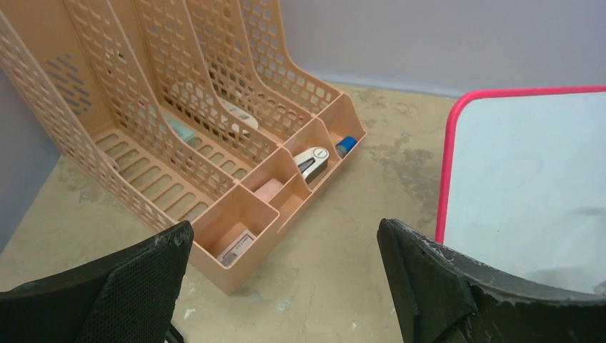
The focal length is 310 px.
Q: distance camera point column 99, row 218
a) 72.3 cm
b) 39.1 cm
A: b) 39.1 cm
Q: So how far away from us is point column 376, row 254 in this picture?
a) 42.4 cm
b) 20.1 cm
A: a) 42.4 cm
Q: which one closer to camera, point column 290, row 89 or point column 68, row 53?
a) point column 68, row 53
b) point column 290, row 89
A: a) point column 68, row 53
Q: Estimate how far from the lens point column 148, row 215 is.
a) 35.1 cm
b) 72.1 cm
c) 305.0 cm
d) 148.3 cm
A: a) 35.1 cm
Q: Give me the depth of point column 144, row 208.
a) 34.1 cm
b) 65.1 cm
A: a) 34.1 cm
